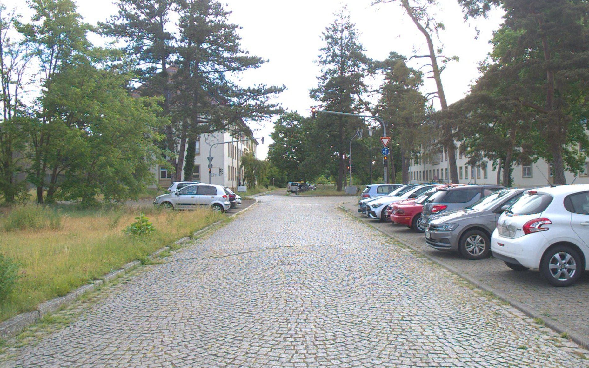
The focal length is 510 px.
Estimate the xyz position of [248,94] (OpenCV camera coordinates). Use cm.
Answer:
(-429, -792, 4757)

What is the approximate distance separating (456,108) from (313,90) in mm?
45496

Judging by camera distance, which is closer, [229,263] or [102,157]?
[229,263]

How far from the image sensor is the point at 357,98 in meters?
69.0

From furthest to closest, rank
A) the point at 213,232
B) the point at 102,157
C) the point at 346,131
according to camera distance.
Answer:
the point at 346,131, the point at 102,157, the point at 213,232

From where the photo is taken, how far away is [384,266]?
31.7 ft

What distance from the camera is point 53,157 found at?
77.0 feet

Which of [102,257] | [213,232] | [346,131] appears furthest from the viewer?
[346,131]

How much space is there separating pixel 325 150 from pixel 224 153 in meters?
16.4

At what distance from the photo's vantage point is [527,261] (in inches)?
312

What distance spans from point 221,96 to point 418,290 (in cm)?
4242

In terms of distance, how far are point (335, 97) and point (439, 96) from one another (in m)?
23.7

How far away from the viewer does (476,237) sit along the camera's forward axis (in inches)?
417

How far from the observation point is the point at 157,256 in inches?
451

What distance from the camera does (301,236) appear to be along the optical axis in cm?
1500

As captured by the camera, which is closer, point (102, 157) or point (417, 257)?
point (417, 257)

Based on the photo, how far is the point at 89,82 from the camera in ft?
85.5

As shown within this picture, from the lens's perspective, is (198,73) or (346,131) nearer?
(198,73)

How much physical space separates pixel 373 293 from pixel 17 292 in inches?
181

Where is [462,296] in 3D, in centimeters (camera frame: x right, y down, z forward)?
(235, 150, 714)

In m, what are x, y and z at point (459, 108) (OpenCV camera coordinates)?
(8.88, -3.86, 27.32)

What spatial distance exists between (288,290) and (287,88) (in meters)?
41.2

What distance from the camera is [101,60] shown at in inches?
921
